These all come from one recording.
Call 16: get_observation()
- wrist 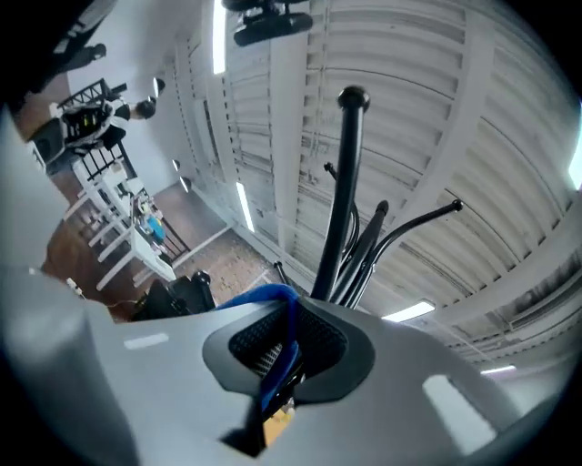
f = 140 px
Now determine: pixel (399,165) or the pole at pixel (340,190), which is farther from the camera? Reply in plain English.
Pixel (399,165) is the more distant one.

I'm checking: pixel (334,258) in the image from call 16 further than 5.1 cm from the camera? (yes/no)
Yes.

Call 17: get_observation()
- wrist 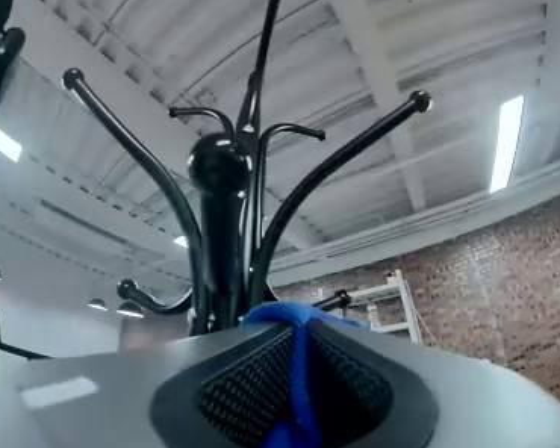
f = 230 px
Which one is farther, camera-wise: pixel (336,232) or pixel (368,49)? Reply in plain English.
Probably pixel (336,232).

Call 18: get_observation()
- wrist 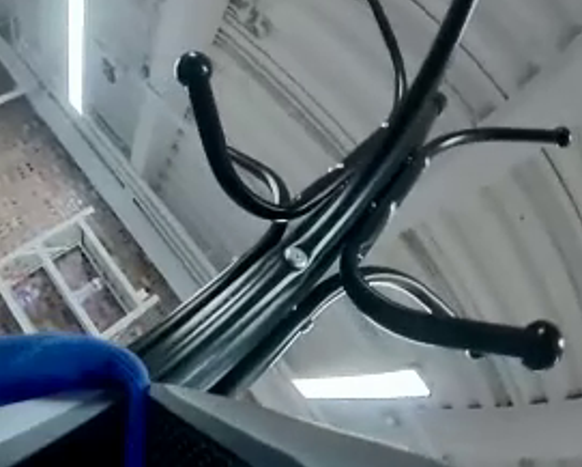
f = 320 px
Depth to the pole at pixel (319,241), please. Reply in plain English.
Its depth is about 20.6 cm.

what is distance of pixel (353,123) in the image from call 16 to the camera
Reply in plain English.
About 7.2 cm.

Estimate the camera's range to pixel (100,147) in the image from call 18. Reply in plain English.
About 296.8 cm from the camera.

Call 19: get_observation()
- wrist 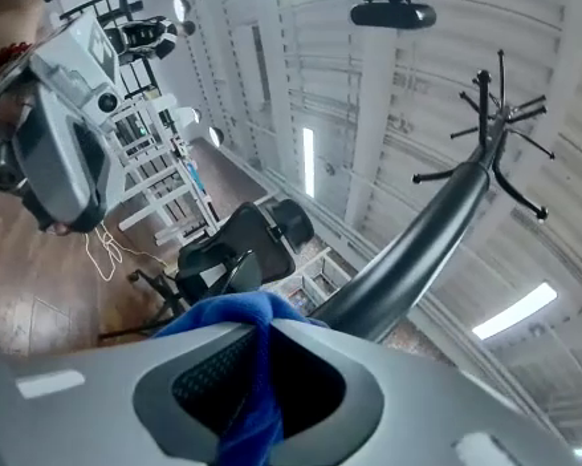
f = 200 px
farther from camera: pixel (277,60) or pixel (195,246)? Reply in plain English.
I'd go with pixel (277,60).

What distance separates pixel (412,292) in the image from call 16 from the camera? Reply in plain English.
It's 172.7 cm away.

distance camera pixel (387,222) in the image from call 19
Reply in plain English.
Roughly 310.9 cm.

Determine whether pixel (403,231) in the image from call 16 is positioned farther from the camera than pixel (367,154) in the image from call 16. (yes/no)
No.

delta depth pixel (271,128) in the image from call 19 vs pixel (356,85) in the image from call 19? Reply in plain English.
Just about 174.7 cm.

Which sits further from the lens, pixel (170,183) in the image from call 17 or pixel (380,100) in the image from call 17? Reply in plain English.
It would be pixel (380,100) in the image from call 17.

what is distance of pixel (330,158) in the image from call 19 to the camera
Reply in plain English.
I'd estimate 336.2 cm.

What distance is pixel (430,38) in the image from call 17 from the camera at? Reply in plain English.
Looks like 111.9 cm.

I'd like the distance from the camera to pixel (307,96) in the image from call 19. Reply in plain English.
The depth is 288.7 cm.

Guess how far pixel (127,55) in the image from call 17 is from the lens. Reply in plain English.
The depth is 125.2 cm.

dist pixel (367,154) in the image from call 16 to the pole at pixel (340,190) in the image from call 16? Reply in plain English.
156.7 cm or so.

